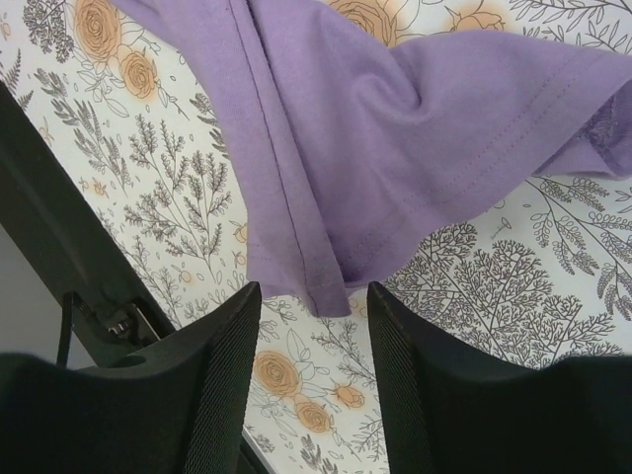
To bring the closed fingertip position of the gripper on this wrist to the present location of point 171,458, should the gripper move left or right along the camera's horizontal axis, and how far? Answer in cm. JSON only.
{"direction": "left", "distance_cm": 2.4}

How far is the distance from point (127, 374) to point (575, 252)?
188mm

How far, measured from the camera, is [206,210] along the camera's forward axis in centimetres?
25.6

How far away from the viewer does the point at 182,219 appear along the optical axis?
0.879ft

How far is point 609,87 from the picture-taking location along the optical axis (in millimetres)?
132

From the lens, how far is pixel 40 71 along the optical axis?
0.276 metres

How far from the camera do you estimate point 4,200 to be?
1.145ft

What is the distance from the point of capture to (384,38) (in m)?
0.179

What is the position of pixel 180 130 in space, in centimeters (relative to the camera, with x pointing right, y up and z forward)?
(-8.6, 7.0, 24.4)

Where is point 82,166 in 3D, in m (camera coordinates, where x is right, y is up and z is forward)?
(-0.177, 0.057, 0.291)

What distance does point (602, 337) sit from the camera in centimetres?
18.3

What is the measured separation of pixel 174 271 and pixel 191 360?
0.747 ft

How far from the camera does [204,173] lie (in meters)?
0.247

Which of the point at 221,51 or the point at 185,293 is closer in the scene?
the point at 221,51

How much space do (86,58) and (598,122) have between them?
29.4 cm

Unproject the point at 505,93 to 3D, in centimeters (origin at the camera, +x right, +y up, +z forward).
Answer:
(7.2, 5.7, 14.7)

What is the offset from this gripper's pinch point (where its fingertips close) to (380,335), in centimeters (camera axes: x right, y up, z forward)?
(2.1, -1.0, -3.0)

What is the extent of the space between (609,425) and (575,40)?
17.2 cm

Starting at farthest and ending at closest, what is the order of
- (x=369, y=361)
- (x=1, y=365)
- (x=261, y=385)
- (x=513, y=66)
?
(x=261, y=385) → (x=369, y=361) → (x=513, y=66) → (x=1, y=365)

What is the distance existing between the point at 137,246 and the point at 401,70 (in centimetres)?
23.3

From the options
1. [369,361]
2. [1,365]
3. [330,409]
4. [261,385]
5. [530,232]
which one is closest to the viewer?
[1,365]

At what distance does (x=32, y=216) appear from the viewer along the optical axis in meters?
0.339

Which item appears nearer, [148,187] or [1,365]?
[1,365]

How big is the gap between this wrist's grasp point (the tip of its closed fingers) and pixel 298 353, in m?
0.130

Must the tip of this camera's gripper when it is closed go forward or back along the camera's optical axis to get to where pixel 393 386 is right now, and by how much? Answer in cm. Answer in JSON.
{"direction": "back", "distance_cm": 4.9}

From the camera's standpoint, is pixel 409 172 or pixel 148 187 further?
pixel 148 187

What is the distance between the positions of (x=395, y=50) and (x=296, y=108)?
0.046 m
